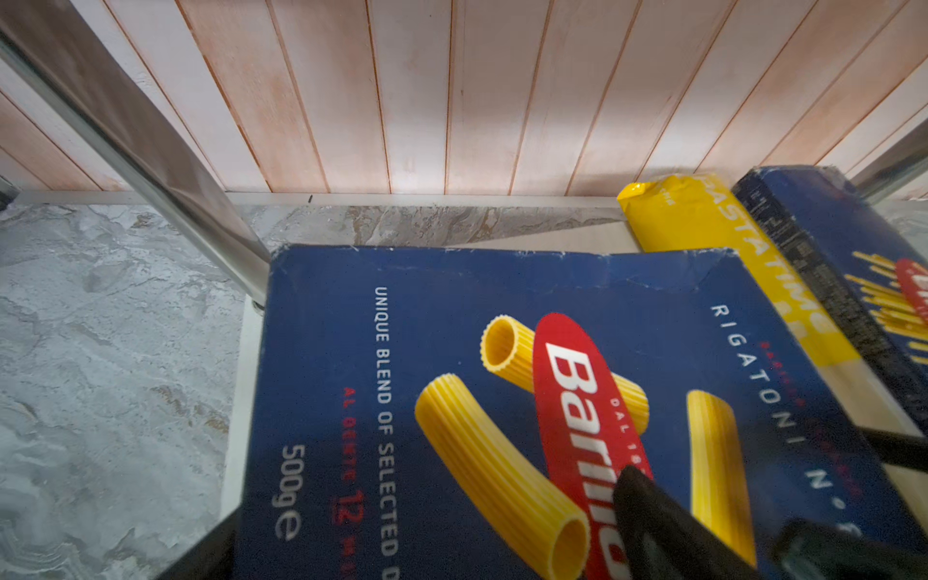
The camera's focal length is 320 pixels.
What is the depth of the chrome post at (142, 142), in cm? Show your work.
Physical size ≈ 2.7 cm
Opposite edges: (115, 170), (166, 118)
Size in pixels = sqrt((166 - 115)^2 + (170 - 118)^2) = 73 px
Distance from the camera = focal length * physical size / size in pixels = 320 * 2.7 / 73 = 11.8 cm
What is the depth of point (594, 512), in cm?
8.7
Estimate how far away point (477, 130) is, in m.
0.33
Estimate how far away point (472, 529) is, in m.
0.08
